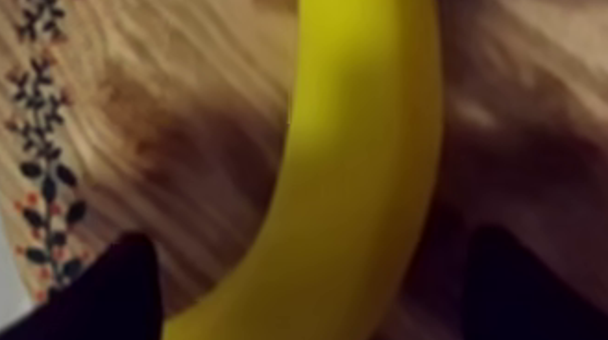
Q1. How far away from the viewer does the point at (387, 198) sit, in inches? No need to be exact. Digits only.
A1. 5

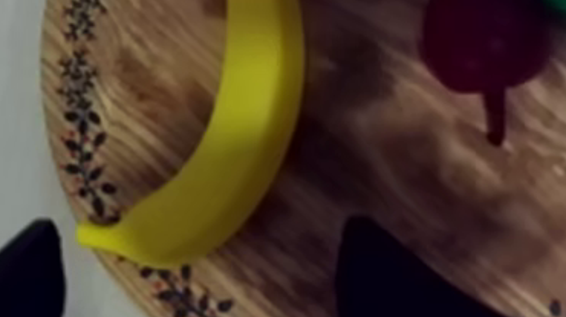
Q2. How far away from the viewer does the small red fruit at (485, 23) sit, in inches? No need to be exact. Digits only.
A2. 7

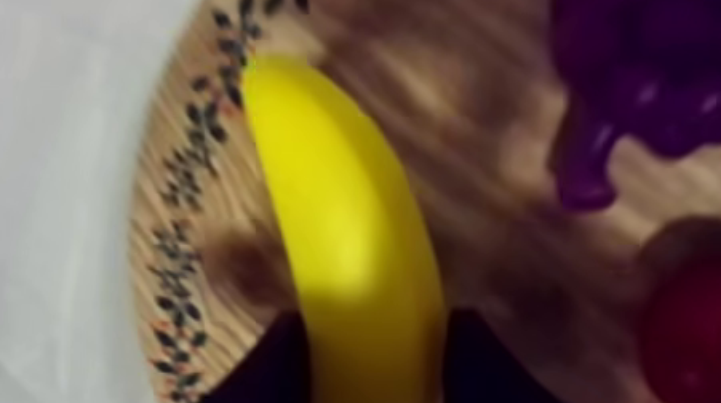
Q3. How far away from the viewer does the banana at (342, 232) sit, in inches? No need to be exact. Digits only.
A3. 5

